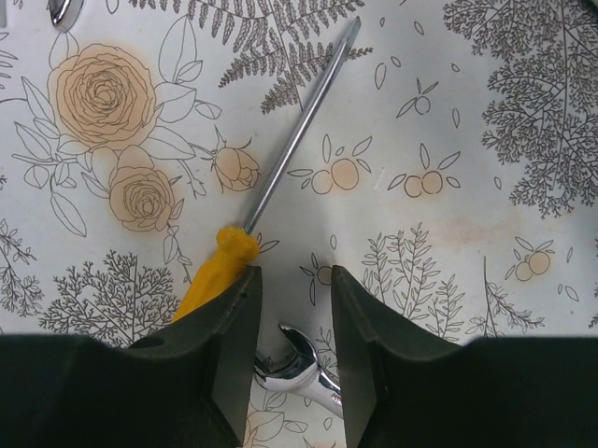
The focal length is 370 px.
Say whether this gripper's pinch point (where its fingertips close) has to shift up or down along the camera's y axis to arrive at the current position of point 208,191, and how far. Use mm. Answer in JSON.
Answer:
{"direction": "up", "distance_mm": 34}

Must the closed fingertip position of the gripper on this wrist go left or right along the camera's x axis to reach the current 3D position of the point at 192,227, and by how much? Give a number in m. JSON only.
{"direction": "left", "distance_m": 0.042}

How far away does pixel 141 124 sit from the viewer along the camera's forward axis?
0.143 m

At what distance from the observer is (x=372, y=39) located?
5.62 inches

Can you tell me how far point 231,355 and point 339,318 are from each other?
0.041 metres

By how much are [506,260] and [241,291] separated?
0.118 m

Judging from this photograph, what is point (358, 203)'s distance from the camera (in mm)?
152

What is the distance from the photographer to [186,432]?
61 mm

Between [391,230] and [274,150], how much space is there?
5.9 centimetres

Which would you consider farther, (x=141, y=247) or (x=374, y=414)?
(x=141, y=247)

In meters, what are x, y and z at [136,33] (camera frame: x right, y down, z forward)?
(-0.062, -0.074, 0.138)

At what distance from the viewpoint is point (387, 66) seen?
144mm

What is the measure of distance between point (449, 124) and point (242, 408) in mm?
129

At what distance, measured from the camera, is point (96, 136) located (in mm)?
143

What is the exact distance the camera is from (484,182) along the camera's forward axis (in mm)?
153

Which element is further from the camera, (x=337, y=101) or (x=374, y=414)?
(x=337, y=101)

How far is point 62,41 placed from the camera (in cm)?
13.7

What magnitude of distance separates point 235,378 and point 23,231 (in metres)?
0.116

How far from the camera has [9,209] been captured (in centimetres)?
14.5

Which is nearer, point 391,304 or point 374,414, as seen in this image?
point 374,414

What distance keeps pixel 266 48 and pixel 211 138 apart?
0.041 meters

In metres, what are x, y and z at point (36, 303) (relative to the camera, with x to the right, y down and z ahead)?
(-0.109, 0.031, 0.151)

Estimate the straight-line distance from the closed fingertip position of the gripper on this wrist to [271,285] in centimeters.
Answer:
1.3

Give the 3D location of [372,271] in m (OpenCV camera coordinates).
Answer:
(0.031, 0.018, 0.156)

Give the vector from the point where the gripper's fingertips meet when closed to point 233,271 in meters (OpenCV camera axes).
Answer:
(-0.025, -0.002, -0.003)
